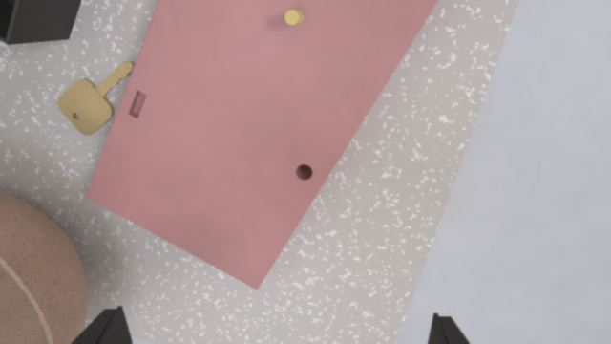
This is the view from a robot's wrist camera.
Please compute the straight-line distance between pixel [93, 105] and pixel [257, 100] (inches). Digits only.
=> 4
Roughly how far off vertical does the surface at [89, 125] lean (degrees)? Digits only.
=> 90
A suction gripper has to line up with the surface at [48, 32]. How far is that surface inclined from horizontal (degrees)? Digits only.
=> 90
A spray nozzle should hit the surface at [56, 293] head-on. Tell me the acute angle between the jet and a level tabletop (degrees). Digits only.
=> 8
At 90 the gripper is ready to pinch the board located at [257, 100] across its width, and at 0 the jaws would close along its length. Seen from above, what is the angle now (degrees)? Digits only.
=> 61
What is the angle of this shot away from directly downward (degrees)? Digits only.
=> 22
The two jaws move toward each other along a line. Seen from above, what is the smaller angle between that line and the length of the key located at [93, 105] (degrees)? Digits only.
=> 38
